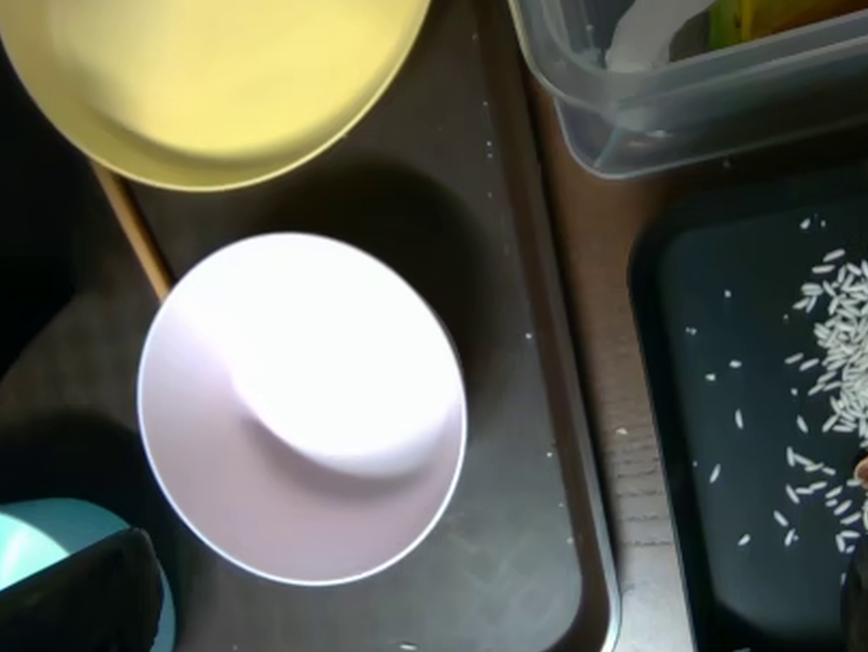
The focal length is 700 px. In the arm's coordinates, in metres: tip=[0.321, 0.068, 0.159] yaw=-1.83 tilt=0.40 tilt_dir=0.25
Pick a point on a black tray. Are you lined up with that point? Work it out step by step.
Black tray: pixel (727, 240)
Going straight down, the gripper lands at: (583, 401)
Gap right in the picture ≈ 0.049 m
Gap up in the picture ≈ 0.058 m
Picture right, in the arm's axes = (cos(yaw), sin(yaw)) = (cos(-1.83), sin(-1.83)) = (-0.256, -0.967)
Picture up, in the arm's axes = (-sin(yaw), cos(yaw)) = (0.967, -0.256)
Move = gap right × picture right + gap up × picture up = 0.049 × (-0.256, -0.967) + 0.058 × (0.967, -0.256) = (0.044, -0.062) m
Goal = tip + move = (0.321, 0.068) + (0.044, -0.062) = (0.365, 0.006) m
Length of the move = √(0.044² + (-0.062)²) = 0.076 m
Lined up (within 0.02 m)? 0.076 ≥ 0.02, so no
